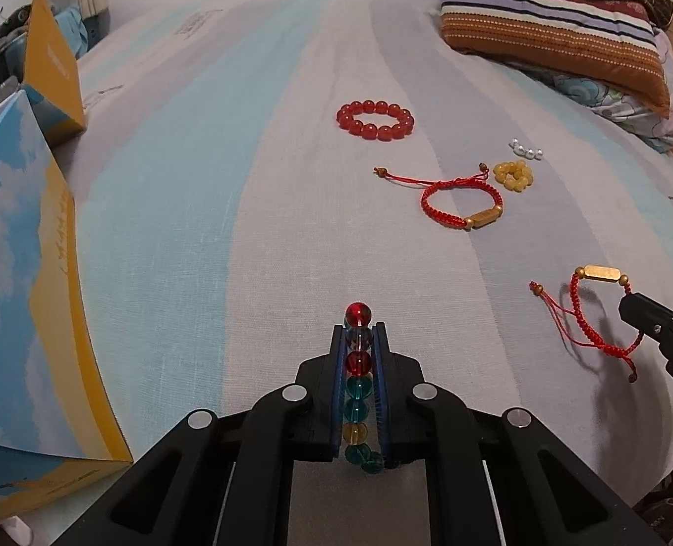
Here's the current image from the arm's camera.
measured depth of point <296, 95>: 0.301 meters.
measured depth of point <484, 267>: 0.173 meters.
measured depth of point <384, 132>: 0.247 meters.
measured depth of point <299, 337>: 0.145 meters.
